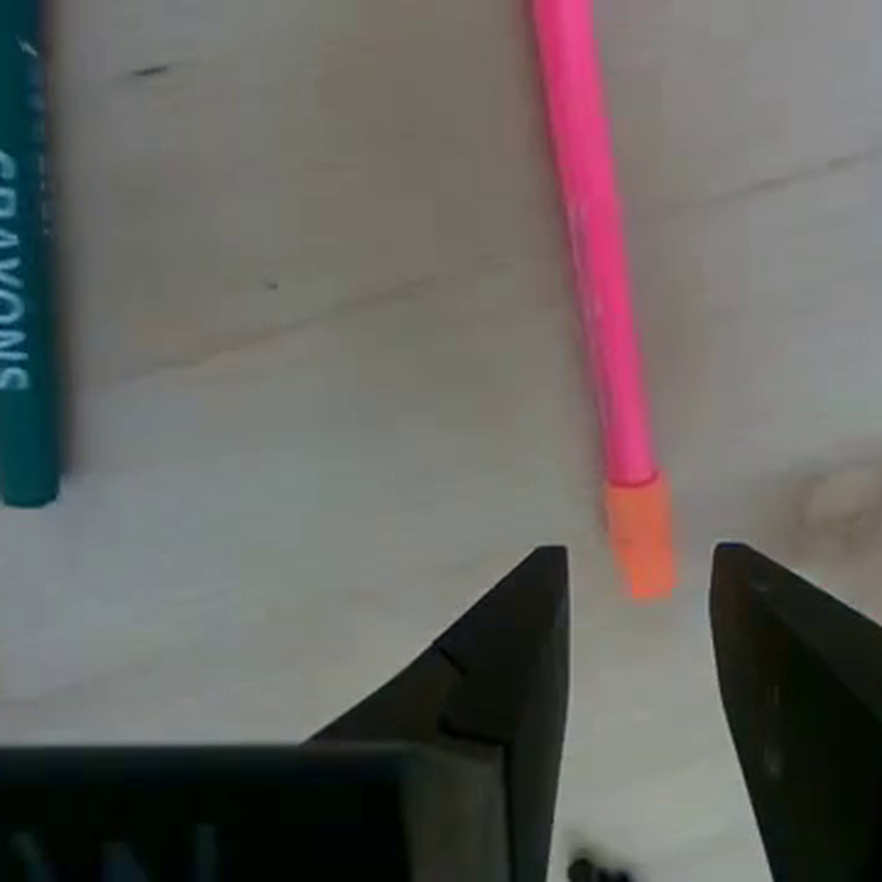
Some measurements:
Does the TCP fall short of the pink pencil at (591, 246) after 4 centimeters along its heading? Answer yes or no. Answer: no
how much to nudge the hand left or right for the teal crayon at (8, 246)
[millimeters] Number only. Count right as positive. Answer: -80
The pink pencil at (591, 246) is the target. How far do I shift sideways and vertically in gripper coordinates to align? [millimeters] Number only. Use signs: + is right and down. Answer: (-6, -44)
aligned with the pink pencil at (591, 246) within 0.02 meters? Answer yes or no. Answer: no
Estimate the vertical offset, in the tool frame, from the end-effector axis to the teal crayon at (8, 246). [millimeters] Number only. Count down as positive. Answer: -46
